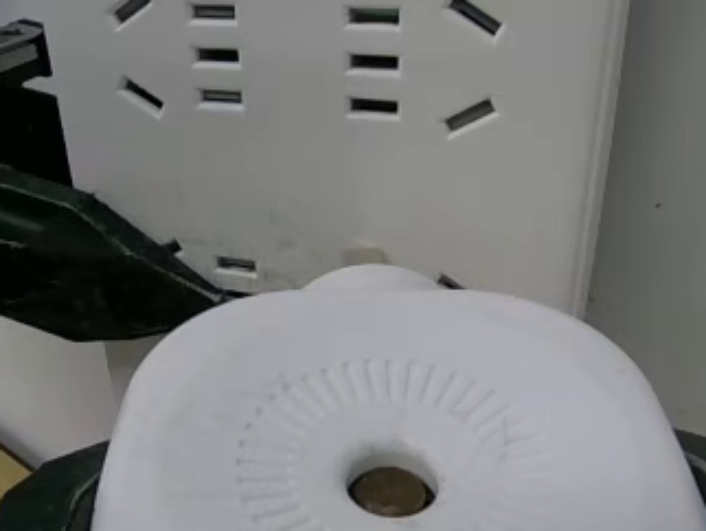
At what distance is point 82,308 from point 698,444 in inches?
3.92

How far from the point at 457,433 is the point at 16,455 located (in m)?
0.460

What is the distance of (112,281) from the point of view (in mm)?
139

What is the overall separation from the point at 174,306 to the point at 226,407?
68 mm

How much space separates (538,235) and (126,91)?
0.232 feet

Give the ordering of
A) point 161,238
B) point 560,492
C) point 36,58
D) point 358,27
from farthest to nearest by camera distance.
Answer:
point 36,58 → point 161,238 → point 358,27 → point 560,492

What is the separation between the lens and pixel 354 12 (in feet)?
0.413

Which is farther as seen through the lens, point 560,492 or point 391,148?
point 391,148

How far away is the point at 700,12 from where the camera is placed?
14.3 cm

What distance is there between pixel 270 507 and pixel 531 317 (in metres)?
0.037

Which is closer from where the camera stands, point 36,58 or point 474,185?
point 474,185

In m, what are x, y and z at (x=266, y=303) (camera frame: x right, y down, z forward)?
(-0.010, 0.004, 0.094)

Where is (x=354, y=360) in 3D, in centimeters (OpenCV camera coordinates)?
(0.0, 1.0, 8.7)

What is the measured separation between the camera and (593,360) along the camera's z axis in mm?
87

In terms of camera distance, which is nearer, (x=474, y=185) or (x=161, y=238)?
(x=474, y=185)

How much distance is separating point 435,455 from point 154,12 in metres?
0.089

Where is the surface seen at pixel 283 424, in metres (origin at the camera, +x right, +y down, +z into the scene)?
(-0.007, 0.015, 0.080)

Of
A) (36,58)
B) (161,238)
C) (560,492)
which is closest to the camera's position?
(560,492)

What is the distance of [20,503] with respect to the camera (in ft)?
0.247

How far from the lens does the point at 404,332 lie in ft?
0.297

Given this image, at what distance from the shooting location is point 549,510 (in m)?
0.072

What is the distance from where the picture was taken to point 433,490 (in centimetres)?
7.8

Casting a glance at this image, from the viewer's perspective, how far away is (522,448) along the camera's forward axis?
0.257 ft
